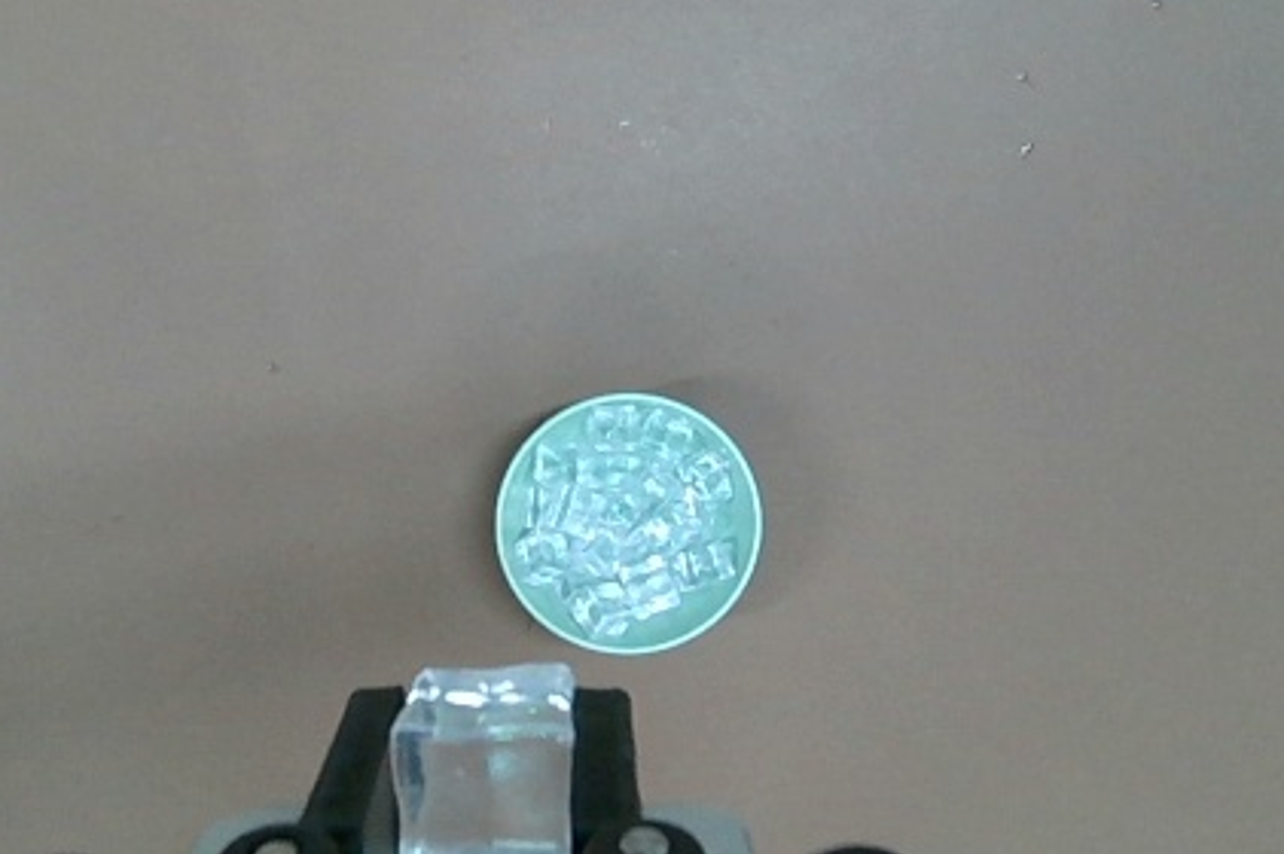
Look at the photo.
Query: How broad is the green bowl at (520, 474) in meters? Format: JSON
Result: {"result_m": 0.135}
